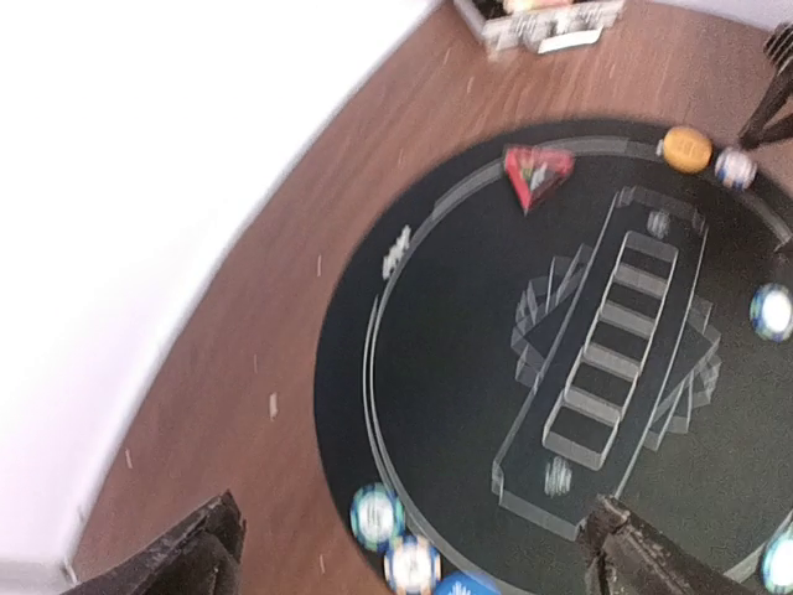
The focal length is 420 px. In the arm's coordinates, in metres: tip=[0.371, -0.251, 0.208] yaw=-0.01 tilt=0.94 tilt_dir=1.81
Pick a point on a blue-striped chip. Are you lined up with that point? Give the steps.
Blue-striped chip: at (376, 511)
Where the gripper would land if lowered vertically: (501, 514)
Offset right in the picture ≈ -0.089 m
Offset up in the picture ≈ 0.003 m
Picture right, in the arm's axes = (cos(yaw), sin(yaw)) = (cos(-0.01), sin(-0.01)) = (1.000, -0.010)
Picture up, in the arm's axes = (-sin(yaw), cos(yaw)) = (0.010, 1.000)
Move = offset right · picture right + offset up · picture up = -0.089 · (1.000, -0.010) + 0.003 · (0.010, 1.000) = (-0.089, 0.004) m
Target = tip + move = (0.371, -0.251) + (-0.089, 0.004) = (0.282, -0.247) m
Length of the move = √((-0.089)² + 0.004²) = 0.089 m
Lined up (within 0.02 m)? 0.089 ≥ 0.02, so no
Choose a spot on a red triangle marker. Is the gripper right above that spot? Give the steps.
Red triangle marker: at (538, 170)
Where the gripper would land if lowered vertically: (501, 514)
Offset right in the picture ≈ 0.060 m
Offset up in the picture ≈ 0.281 m
Picture right, in the arm's axes = (cos(yaw), sin(yaw)) = (cos(-0.01), sin(-0.01)) = (1.000, -0.010)
Picture up, in the arm's axes = (-sin(yaw), cos(yaw)) = (0.010, 1.000)
Move = offset right · picture right + offset up · picture up = 0.060 · (1.000, -0.010) + 0.281 · (0.010, 1.000) = (0.063, 0.280) m
Target = tip + move = (0.371, -0.251) + (0.063, 0.280) = (0.434, 0.029) m
Length of the move = √(0.063² + 0.280²) = 0.287 m
Lined up (within 0.02 m)? 0.287 ≥ 0.02, so no
